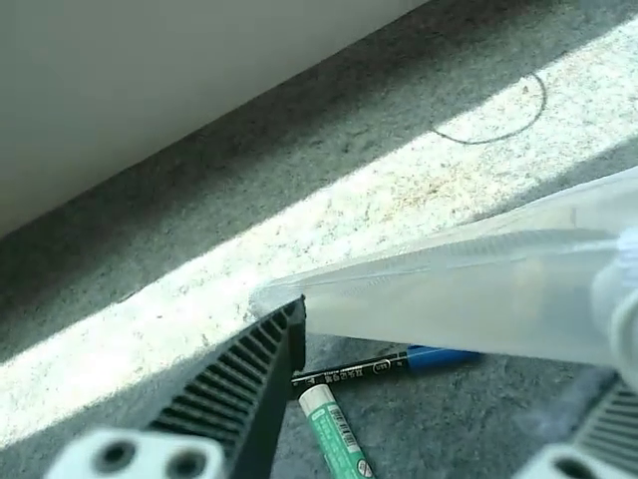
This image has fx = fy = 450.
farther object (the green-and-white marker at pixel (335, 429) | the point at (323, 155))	The point at (323, 155).
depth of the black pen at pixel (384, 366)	27 cm.
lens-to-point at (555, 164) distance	32 cm.
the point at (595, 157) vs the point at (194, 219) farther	The point at (194, 219).
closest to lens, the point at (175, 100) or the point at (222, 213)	The point at (222, 213).
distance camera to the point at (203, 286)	36 cm.
